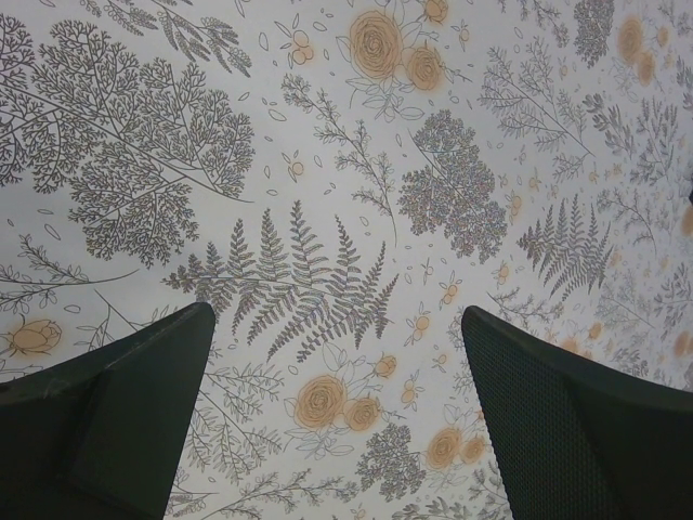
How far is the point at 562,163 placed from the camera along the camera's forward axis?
37.5 centimetres

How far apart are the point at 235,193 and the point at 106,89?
0.078 meters

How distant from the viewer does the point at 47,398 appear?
0.069 meters

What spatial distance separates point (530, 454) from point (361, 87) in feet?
0.749

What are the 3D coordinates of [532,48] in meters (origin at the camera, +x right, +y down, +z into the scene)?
(0.152, -0.169, 0.329)

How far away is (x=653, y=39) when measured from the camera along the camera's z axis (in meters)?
0.407

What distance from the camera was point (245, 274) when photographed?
24.9cm

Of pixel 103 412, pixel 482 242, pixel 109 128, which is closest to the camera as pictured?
pixel 103 412

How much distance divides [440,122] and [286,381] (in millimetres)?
207

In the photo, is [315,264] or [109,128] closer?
[109,128]

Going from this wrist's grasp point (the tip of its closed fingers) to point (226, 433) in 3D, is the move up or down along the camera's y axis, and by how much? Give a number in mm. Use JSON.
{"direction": "down", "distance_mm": 88}

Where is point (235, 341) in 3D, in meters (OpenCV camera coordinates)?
(-0.062, 0.047, 0.255)

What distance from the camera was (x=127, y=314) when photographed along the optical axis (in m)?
0.221

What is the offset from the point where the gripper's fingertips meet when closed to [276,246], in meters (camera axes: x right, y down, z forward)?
(-0.036, -0.028, 0.107)

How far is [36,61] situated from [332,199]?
16.2 cm

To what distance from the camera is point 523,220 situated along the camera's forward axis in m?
0.364

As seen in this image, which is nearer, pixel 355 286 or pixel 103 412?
pixel 103 412

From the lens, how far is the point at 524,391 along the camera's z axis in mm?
99

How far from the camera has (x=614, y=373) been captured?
0.086 meters

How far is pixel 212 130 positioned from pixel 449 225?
18.5cm

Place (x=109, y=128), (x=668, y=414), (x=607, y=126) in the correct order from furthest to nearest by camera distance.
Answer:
(x=607, y=126), (x=109, y=128), (x=668, y=414)

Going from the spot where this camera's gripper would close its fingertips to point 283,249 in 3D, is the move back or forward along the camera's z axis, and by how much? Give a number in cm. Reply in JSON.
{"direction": "forward", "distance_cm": 10.9}

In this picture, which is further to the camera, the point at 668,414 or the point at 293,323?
the point at 293,323

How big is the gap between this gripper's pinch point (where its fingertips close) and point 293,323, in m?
0.127

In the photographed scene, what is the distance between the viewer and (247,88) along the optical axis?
0.229m

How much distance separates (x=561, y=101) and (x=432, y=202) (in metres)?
0.161

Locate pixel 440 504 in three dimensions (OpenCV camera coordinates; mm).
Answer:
(94, 220, 385)
